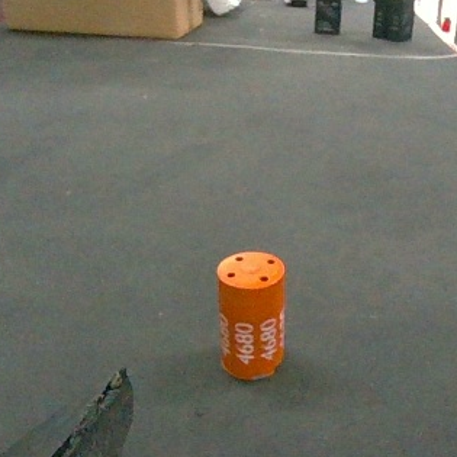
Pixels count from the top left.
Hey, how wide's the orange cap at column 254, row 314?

Looks like 4.3 centimetres.

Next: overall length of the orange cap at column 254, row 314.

I'd guess 8.6 centimetres.

